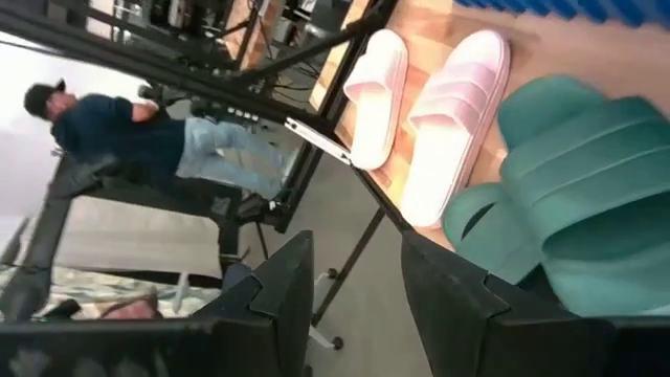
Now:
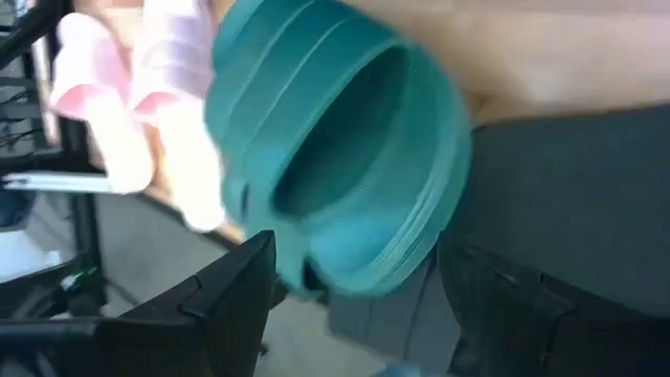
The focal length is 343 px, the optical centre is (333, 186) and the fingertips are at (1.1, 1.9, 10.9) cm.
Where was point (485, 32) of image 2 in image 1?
out of view
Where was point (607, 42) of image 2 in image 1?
out of view
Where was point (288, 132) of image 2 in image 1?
[590, 200]
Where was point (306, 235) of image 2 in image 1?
[554, 271]
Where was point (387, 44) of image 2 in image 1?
out of view
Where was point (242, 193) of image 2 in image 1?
[473, 215]
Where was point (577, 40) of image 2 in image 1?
out of view
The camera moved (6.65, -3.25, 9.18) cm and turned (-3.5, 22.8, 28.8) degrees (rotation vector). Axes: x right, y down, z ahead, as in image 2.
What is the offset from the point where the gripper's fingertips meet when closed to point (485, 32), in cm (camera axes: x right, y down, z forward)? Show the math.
Same point in image 1: out of view, so can't triangulate
Depth by eye ≈ 19.6 cm
Right of the camera ≈ 8.8 cm
Down from the camera ≈ -8.9 cm
From the fingertips = (right, down, depth) − fingertips = (8.8, -8.9, 19.6) − (1.1, 1.9, 10.9) = (7.7, -10.8, 8.7) cm
Between the fingers? no
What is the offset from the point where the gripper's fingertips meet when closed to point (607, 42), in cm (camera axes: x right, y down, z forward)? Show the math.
Same point in image 1: out of view, so can't triangulate
Depth by eye ≈ 16.5 cm
Right of the camera ≈ 13.4 cm
Down from the camera ≈ -7.0 cm
From the fingertips = (right, down, depth) − fingertips = (13.4, -7.0, 16.5) − (1.1, 1.9, 10.9) = (12.3, -8.9, 5.6) cm
Between the fingers? no
